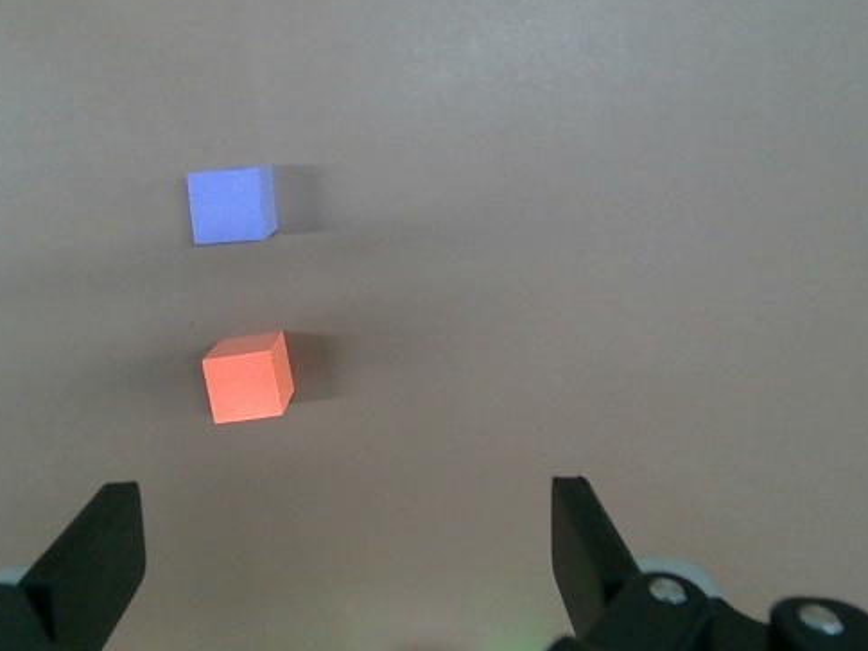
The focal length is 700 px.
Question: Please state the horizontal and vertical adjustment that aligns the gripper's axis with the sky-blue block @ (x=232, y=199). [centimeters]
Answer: Move the gripper 12.0 centimeters to the left and 4.3 centimeters up.

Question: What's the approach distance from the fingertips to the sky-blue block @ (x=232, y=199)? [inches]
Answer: About 16.7 inches, forward only.

